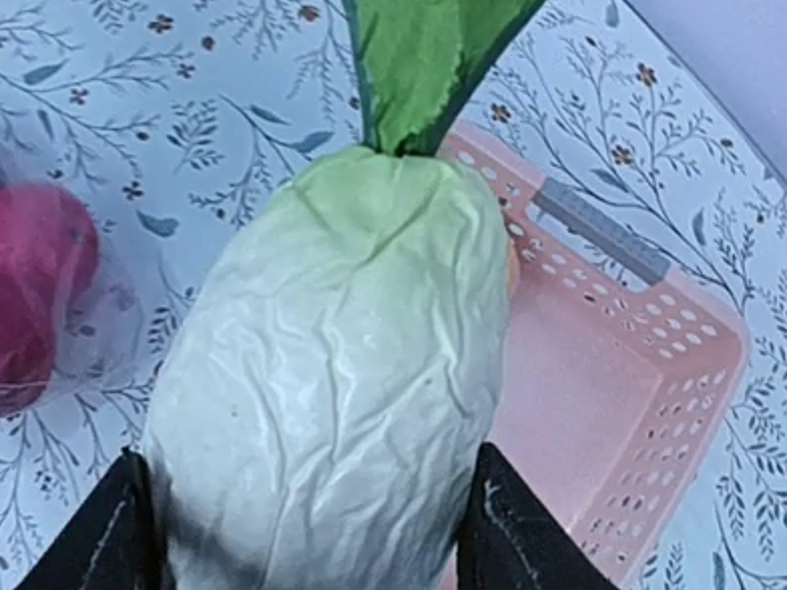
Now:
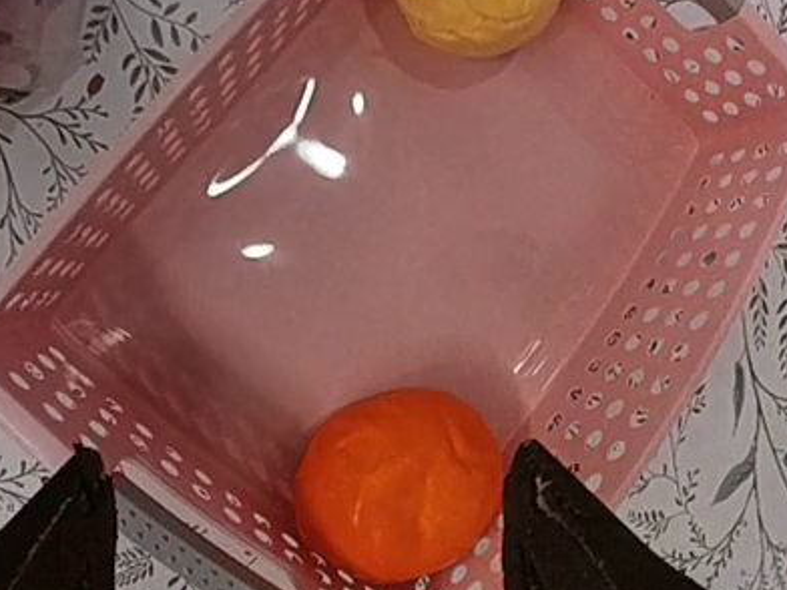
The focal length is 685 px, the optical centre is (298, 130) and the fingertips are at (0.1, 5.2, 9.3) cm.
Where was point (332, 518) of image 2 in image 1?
out of view
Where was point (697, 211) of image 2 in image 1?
[656, 434]
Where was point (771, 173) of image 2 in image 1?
[706, 400]
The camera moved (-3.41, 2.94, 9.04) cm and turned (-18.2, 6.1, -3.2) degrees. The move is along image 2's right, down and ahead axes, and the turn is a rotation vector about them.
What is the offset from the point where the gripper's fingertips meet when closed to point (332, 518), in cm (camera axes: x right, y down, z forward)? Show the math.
In image 1: out of view, so can't triangulate
Estimated depth ≈ 21.6 cm
Right of the camera ≈ 1.2 cm
Down from the camera ≈ 13.8 cm
Offset = (right, down, depth) - fingertips = (1.2, 13.8, 21.6) - (0.1, 5.2, 9.3) = (1.1, 8.6, 12.3) cm
Is that point where the fingertips would close? no
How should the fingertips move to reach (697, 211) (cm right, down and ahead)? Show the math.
In image 1: (656, 434)
Lens distortion: large, but it has little effect on this depth
Corrected for the turn = (656, 434) rotated by (18.2, -6.1, 3.2) degrees = (533, 206)
Disparity in x = 533 - 697 = -164 px
Pixels from centre = 533 - 298 = 235 px
Depth = (focal length × move right - pixels from centre × move ahead) / disparity = (685 × (-3.41) - 235 × 9.04) / (-164) = (-2335.85 - 2124.4) / (-164) = -4460.25 / (-164) = 27.2 cm
Right of the camera ≈ 18.0 cm
Down from the camera ≈ 3.7 cm
Offset = (right, down, depth) - fingertips = (18.0, 3.7, 27.2) - (0.1, 5.2, 9.3) = (17.9, -1.5, 17.9) cm
Is that point where the fingertips would close? no
